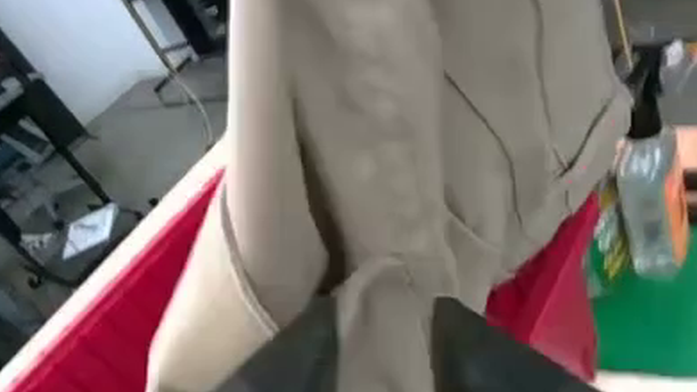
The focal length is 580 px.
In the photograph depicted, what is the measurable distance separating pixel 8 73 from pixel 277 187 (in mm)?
3114

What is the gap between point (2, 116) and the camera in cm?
273.7

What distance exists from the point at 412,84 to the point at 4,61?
3.11m

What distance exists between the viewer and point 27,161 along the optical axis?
365.9cm

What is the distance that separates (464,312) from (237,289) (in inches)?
1.68

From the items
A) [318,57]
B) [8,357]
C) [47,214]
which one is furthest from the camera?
[47,214]

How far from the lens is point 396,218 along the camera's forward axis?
0.380 ft

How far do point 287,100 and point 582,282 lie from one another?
411mm

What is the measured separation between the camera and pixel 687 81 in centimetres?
237.4

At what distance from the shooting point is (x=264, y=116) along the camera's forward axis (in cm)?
10.2

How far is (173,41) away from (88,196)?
1.77 meters

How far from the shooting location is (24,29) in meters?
4.37

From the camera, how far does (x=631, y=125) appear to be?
0.54 meters

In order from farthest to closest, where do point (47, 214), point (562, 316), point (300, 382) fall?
point (47, 214) → point (562, 316) → point (300, 382)

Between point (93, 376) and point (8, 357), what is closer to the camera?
point (93, 376)

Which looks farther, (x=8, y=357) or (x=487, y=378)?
(x=8, y=357)

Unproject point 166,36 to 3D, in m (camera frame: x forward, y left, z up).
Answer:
(4.819, 1.514, 1.320)

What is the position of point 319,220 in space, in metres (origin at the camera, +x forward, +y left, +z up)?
(0.113, 0.006, -0.005)

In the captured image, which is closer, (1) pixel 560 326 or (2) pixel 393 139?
(2) pixel 393 139

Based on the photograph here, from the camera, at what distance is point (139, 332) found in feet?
2.00

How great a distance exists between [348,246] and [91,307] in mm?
543

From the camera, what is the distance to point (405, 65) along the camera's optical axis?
0.372 feet

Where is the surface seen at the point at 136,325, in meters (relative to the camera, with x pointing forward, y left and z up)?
(0.605, 0.227, -0.139)
